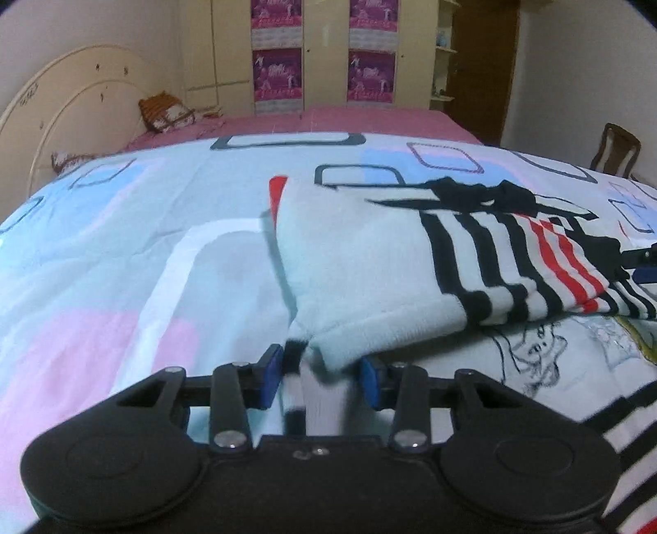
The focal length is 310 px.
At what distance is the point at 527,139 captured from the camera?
8.536 ft

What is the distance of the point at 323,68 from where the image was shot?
2080 mm

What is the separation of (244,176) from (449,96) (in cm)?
312.5

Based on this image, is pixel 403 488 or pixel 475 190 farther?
pixel 475 190

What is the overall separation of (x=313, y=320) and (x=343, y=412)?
51 millimetres

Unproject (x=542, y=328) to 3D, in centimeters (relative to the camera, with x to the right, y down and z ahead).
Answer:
(16.2, 3.7, 18.0)

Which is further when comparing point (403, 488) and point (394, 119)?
point (394, 119)

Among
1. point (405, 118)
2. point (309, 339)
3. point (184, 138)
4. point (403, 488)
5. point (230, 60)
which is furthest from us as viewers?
point (230, 60)

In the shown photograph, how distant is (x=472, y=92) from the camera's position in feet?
8.530

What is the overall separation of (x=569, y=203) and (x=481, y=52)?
10.807 feet

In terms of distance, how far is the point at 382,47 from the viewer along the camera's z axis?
196.5cm

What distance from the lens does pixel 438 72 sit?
2416 millimetres

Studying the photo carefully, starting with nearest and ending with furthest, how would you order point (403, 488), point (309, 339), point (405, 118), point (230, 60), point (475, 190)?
point (403, 488) < point (309, 339) < point (475, 190) < point (405, 118) < point (230, 60)

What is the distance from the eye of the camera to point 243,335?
175 millimetres

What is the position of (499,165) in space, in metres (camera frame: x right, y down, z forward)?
(0.303, -0.194, 0.434)

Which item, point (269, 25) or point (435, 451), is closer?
point (435, 451)

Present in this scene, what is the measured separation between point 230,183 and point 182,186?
2.52 inches

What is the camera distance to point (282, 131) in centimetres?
145.7

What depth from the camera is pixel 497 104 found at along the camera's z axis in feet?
8.817

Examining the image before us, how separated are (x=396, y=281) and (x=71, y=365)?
223 millimetres

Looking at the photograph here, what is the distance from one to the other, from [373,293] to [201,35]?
2.713m

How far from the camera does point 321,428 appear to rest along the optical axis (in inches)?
5.18

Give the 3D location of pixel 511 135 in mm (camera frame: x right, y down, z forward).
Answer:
(2297, -1735, 2885)
